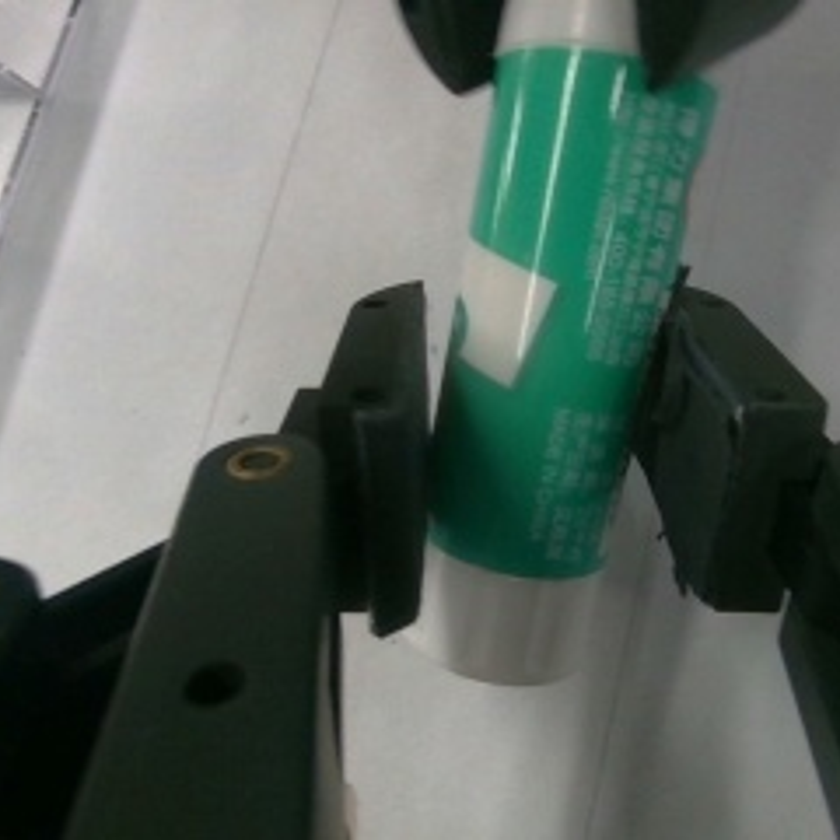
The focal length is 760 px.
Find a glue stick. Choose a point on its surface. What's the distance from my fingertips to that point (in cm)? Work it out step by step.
Where the fingertips would meet: at (516, 387), depth ≈ 10.8 cm
Glue stick: at (593, 148), depth ≈ 7.2 cm
Forward = object depth - fingertip depth = 7.2 - 10.8 = -3.6 cm
Right of the fingertips ≈ 0.6 cm
Down from the fingertips ≈ -2.1 cm
Distance = √(forward² + right² + down²) = √((-3.6)² + 0.6² + (-2.1)²) = 4.2 cm
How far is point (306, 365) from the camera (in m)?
0.151
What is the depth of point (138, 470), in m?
0.161
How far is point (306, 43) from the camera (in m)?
0.171
